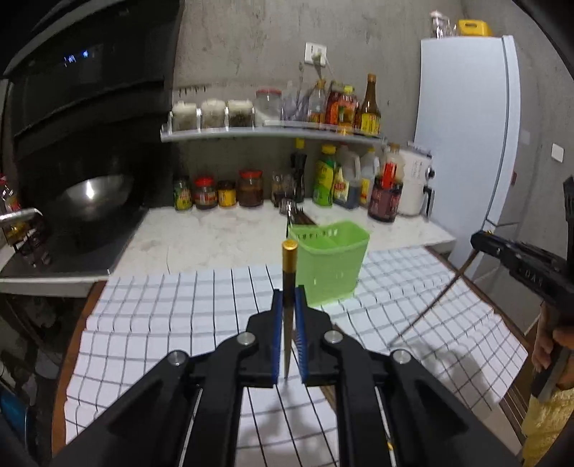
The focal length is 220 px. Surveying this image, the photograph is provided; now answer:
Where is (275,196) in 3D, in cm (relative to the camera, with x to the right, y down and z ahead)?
(-3.9, -16.9, 80.0)

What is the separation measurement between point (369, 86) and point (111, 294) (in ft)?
3.36

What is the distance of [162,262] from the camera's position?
0.48 meters

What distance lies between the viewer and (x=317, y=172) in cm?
82.1

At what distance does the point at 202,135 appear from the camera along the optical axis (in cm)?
57.5

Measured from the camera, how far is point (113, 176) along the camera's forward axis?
23.92 inches

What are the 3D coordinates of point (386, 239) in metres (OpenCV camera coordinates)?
(0.323, -0.011, 0.662)

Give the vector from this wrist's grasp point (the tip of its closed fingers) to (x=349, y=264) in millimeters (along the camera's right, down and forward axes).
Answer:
(114, 4, 253)

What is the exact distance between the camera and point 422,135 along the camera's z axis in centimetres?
81.9

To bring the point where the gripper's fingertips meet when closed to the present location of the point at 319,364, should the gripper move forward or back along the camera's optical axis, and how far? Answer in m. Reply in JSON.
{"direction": "back", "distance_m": 0.062}

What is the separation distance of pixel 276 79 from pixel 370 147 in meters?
0.46

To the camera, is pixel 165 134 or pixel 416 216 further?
pixel 416 216

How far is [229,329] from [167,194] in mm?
636

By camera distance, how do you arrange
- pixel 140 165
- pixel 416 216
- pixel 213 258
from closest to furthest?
pixel 213 258
pixel 140 165
pixel 416 216

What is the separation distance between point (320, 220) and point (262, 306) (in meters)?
0.43

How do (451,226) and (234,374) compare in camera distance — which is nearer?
(234,374)

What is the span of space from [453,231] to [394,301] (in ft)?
2.00

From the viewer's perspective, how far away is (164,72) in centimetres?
47.7

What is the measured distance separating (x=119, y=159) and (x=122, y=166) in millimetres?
28

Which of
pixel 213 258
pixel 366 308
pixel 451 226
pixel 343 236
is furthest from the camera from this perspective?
pixel 451 226

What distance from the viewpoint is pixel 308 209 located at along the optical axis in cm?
81.7

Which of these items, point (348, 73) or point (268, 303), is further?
point (348, 73)

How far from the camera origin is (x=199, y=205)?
2.457ft

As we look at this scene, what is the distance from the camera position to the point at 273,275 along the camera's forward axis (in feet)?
1.56

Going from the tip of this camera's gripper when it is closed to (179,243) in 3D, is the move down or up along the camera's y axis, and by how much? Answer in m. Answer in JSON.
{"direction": "up", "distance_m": 0.033}

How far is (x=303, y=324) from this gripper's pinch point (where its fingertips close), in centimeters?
4.4

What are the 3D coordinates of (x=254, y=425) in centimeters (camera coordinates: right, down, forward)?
(-3.9, 22.8, 20.5)
